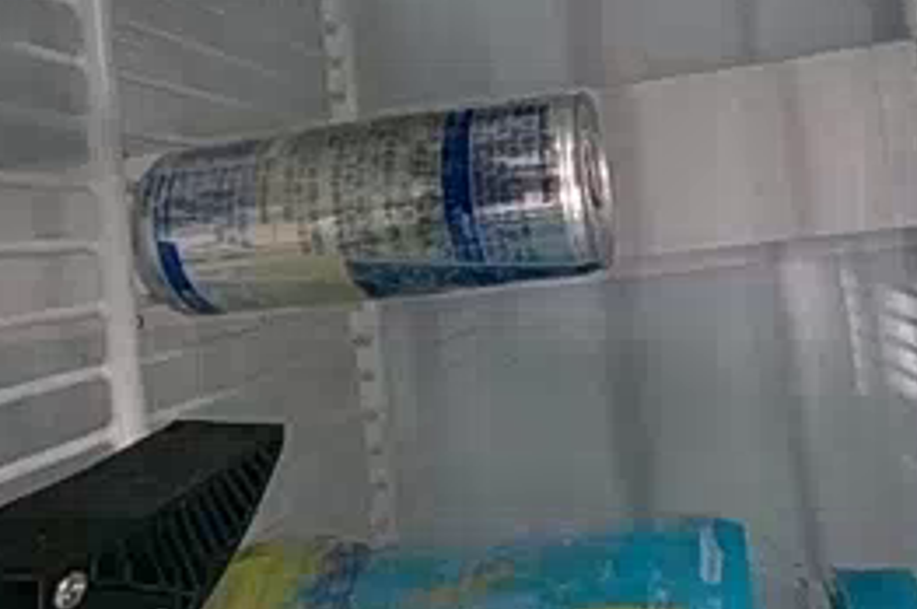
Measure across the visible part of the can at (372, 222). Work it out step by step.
True span ≈ 4.9 cm
Edge pixels: (360, 121), (381, 295)
Span in pixels = √((381 − 360)² + (295 − 121)²) = 175 px
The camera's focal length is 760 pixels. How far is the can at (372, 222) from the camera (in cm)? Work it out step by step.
Distance = focal length × true span ÷ span in pixels = 760 × 4.9 ÷ 175 = 21.3 cm
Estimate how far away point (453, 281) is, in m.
0.21
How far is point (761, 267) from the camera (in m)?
0.37
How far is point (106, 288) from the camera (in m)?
0.21
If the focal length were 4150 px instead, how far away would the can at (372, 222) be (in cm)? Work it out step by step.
Distance = focal length × true span ÷ span in pixels = 4150 × 4.9 ÷ 175 = 116.2 cm
